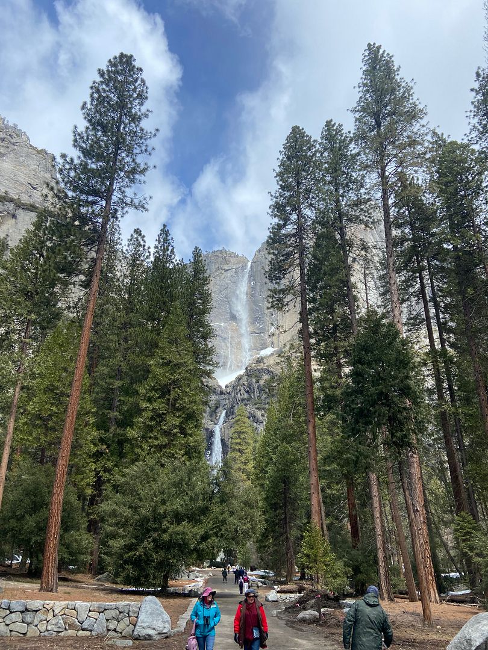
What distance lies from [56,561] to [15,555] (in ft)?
88.0

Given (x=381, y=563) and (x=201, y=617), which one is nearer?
(x=201, y=617)

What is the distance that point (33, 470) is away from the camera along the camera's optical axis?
17.9 meters

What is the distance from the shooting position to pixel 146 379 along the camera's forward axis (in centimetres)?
2444

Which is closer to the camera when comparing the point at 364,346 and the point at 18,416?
the point at 364,346

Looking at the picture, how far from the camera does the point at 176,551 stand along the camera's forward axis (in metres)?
15.0

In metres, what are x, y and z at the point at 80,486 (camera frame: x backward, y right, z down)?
(-19.55, -8.15, 8.06)

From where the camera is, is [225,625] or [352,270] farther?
[352,270]

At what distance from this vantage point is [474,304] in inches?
661

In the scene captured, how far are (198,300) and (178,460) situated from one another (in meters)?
12.0

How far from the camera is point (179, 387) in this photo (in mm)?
21844

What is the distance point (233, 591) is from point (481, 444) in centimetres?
1577

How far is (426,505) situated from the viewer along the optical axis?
1811cm

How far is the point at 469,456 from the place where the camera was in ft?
59.4

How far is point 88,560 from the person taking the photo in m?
19.7

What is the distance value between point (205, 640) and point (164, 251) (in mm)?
24652

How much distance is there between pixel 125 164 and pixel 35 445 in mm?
14540

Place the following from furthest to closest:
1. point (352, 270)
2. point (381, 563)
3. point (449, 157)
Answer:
point (352, 270)
point (449, 157)
point (381, 563)

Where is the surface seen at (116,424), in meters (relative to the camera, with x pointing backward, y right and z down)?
(-23.50, -7.63, 5.97)

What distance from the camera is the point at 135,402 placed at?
75.0 feet

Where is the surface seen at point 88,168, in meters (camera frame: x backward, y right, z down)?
(-15.27, -6.06, -6.11)

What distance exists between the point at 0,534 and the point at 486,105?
26.9 meters

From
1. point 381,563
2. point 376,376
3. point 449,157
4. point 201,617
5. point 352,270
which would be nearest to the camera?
point 201,617
